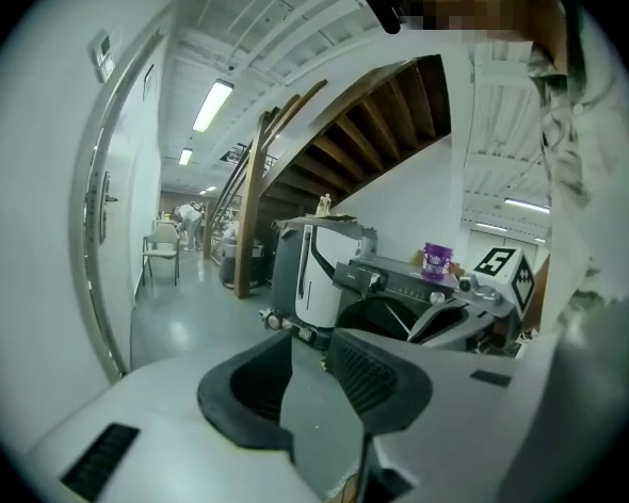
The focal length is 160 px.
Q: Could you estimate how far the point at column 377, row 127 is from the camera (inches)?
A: 55.0 inches
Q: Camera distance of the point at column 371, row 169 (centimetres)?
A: 222.7 centimetres
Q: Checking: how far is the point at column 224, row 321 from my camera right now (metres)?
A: 1.441 metres
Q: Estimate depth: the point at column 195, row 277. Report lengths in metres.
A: 2.215 metres
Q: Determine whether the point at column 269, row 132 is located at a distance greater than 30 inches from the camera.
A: yep
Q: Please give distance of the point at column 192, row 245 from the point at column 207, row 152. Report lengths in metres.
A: 2.434 metres
